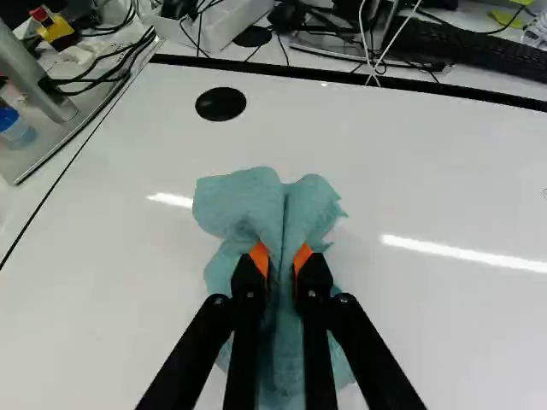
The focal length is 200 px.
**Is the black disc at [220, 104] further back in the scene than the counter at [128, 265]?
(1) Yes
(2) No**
1

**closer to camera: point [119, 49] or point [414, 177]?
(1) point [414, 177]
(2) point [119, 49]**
1

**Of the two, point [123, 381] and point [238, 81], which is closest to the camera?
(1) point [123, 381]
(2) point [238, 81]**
1

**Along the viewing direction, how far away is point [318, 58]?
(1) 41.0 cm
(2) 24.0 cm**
1

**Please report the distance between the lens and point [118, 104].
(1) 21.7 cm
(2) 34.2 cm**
2

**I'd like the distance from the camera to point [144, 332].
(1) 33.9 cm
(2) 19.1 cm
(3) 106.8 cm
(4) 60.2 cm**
2

